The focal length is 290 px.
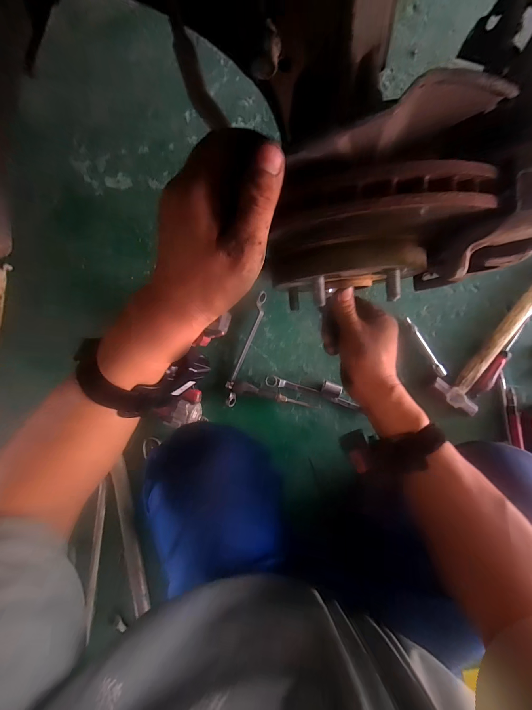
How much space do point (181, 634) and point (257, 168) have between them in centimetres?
34.9

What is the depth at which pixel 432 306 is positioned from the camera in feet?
2.098

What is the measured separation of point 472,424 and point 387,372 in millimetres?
481

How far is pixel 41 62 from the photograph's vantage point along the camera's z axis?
70.2 cm

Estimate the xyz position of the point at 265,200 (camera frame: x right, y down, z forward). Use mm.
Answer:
(0, -89, 168)

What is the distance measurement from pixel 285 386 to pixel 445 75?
0.544m

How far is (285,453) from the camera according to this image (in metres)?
0.659

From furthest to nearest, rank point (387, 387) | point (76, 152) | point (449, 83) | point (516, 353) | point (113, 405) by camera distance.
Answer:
1. point (76, 152)
2. point (516, 353)
3. point (387, 387)
4. point (113, 405)
5. point (449, 83)

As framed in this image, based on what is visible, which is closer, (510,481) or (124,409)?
(124,409)

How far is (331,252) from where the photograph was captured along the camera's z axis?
24.8cm

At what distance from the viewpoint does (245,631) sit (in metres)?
0.254

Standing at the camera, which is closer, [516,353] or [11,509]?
[11,509]

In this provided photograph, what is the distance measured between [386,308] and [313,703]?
0.605 metres

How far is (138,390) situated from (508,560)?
1.044 ft

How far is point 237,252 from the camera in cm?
17.6

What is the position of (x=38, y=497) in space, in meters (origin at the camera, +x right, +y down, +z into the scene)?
(-0.186, 0.116, 0.239)

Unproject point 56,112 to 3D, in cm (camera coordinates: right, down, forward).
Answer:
(-51.3, -59.2, 71.7)

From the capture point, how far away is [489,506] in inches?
9.63

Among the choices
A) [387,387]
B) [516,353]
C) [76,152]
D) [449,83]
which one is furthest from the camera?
[76,152]

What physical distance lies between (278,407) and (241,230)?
0.522 metres

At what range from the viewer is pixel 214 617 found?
26.1cm

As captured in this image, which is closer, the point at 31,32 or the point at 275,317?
the point at 31,32

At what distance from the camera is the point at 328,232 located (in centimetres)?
23.0
